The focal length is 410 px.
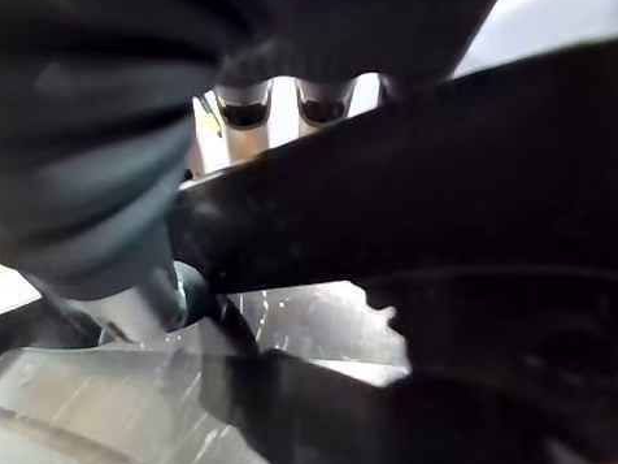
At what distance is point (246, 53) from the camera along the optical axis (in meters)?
0.08

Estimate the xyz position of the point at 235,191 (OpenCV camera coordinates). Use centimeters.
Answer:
(-2.0, -1.1, 11.1)

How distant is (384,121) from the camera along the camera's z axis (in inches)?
3.38

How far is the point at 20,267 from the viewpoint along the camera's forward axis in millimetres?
76

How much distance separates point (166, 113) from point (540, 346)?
0.356ft

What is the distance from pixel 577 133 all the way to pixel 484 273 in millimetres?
38

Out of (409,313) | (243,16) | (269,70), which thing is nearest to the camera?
(243,16)

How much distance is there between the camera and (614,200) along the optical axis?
8.2cm

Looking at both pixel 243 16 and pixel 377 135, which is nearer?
pixel 243 16

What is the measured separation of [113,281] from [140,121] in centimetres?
4.0

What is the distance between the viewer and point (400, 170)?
9.3cm

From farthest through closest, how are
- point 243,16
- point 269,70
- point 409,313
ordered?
point 409,313 > point 269,70 > point 243,16

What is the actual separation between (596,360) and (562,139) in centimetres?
6.5

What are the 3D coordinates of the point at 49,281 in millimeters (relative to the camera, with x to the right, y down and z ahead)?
(-52, 10, 80)

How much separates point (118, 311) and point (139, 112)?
5.7 centimetres

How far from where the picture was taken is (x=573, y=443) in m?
0.11

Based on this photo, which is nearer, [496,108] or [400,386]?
[496,108]

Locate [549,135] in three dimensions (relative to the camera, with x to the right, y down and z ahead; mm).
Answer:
(44, -17, 78)

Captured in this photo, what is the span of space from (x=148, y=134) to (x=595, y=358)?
4.65 inches

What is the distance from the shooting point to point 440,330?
0.12 m

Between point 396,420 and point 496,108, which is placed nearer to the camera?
point 496,108

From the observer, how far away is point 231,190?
111mm

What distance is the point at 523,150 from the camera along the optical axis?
0.08 metres
